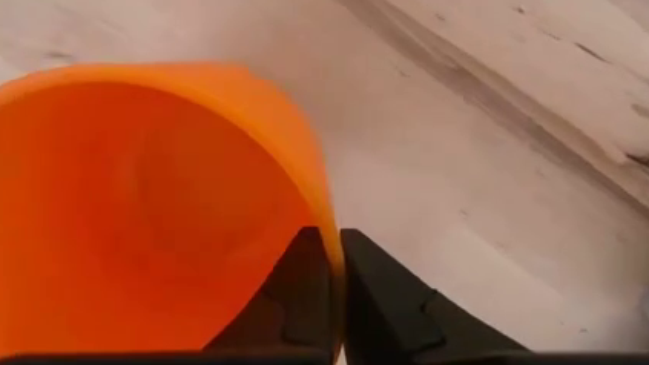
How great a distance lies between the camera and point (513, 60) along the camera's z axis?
181mm

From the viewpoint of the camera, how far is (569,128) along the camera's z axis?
0.623 feet

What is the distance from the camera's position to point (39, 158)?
11.6 centimetres

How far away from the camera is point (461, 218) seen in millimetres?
197

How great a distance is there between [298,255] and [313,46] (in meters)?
0.104

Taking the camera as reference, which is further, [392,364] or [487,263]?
[487,263]

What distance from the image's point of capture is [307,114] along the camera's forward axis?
0.596 feet

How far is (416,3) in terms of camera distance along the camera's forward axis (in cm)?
17.3

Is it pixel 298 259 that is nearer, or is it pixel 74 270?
pixel 298 259

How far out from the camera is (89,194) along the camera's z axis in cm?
14.0

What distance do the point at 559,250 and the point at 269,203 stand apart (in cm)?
11.9

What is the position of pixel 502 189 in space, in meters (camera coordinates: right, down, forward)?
(0.068, 0.002, 0.195)

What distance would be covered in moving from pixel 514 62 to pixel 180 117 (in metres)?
0.119

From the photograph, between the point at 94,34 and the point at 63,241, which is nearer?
the point at 63,241

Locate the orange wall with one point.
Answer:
(114, 221)

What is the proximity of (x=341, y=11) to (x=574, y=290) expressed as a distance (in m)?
0.146

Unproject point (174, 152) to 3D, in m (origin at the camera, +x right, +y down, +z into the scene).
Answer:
(-0.049, -0.010, 0.160)

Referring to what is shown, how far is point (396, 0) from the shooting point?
0.172m
